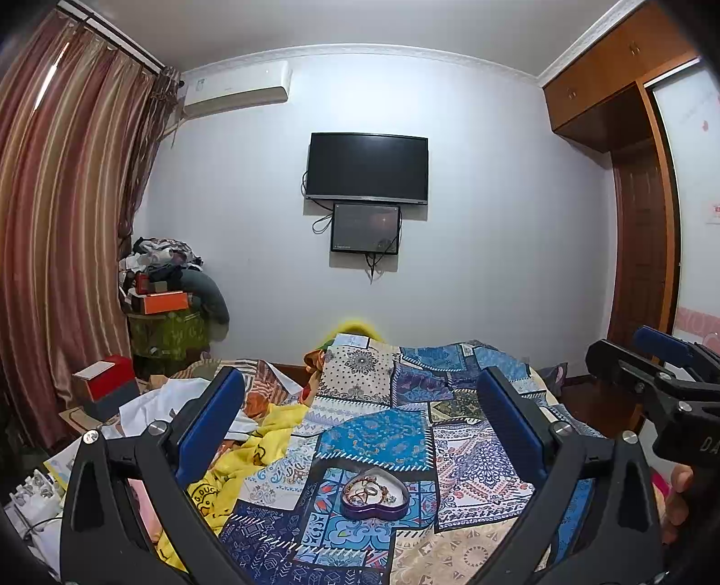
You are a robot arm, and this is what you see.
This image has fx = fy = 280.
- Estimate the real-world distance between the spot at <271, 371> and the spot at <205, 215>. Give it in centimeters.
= 125.0
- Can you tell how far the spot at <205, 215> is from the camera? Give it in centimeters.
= 168.4
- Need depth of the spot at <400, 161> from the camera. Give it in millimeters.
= 1553
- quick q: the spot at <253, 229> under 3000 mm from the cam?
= Yes.
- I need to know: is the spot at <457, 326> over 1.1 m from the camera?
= Yes.
